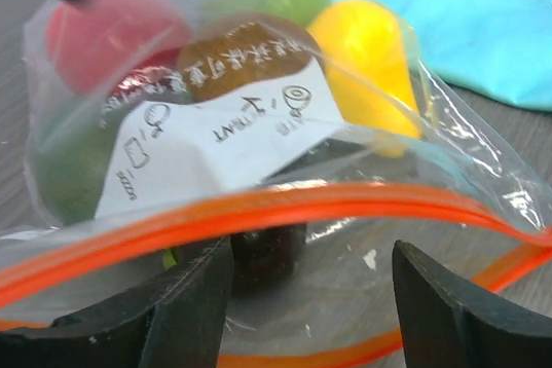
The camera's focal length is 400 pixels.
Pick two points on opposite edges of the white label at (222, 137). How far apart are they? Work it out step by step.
Real span ~ 8.3 cm
Edges: (109, 167), (338, 108)
Span in the image = sqrt((338 - 109)**2 + (167 - 108)**2) = 236 px
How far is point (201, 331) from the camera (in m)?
0.110
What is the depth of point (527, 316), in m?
0.079
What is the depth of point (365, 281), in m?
0.203
